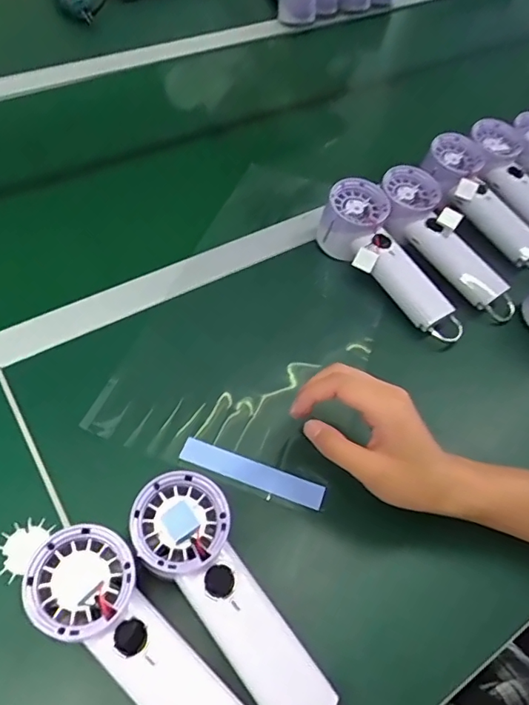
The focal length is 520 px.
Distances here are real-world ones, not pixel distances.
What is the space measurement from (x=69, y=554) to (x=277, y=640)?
14.1 centimetres

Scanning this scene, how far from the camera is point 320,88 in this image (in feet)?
3.69

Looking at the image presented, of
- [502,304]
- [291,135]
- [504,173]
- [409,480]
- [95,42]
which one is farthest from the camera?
[291,135]

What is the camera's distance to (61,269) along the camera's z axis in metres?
0.64

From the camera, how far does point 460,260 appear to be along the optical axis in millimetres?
552

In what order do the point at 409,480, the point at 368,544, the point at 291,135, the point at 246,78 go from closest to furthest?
the point at 409,480 < the point at 368,544 < the point at 246,78 < the point at 291,135

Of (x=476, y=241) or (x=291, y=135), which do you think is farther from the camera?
(x=291, y=135)

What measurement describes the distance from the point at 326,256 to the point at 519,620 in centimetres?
36.9

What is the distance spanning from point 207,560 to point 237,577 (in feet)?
0.09

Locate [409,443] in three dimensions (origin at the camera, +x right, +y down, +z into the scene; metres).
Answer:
(0.099, 0.063, 0.358)

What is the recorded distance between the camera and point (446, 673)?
35.3 cm

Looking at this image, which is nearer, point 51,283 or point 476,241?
point 476,241

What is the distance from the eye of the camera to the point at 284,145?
133.9 cm

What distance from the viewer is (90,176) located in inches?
24.45

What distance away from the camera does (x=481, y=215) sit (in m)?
0.59

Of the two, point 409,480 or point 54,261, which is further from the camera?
point 54,261

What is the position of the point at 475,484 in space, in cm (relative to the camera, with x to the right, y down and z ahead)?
(14.8, 9.3, 36.6)

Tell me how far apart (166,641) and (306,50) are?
3.404 ft

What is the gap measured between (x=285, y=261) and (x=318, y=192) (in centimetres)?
19.7

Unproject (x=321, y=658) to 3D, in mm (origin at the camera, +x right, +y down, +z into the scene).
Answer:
(39, 208, 354)

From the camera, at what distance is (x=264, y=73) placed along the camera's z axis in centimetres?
113.1

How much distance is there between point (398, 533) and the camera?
1.355 feet

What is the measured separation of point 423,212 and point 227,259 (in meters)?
0.21
